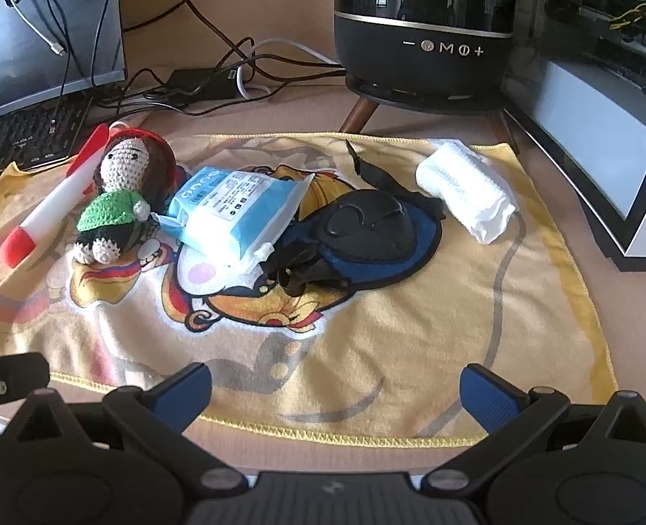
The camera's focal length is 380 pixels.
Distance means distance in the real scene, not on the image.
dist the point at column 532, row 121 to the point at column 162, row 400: 0.48 meters
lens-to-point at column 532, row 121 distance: 0.40 meters
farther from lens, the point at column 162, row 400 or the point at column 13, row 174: the point at column 13, row 174
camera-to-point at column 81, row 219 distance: 0.28 meters
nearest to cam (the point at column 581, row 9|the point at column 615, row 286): the point at column 615, row 286
